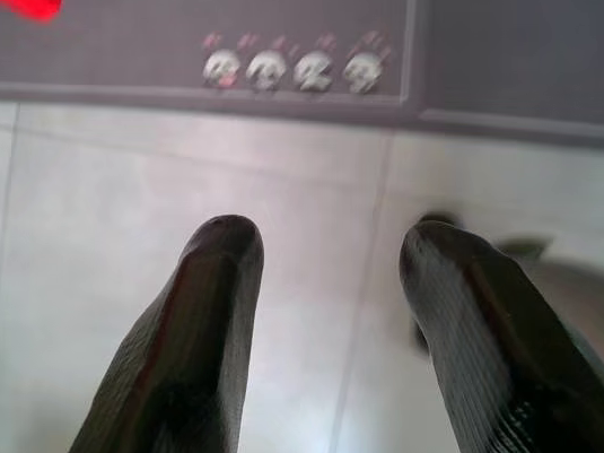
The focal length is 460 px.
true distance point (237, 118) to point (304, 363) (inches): 15.0
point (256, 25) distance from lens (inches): 25.7
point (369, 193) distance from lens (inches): 25.6
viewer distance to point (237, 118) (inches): 27.2
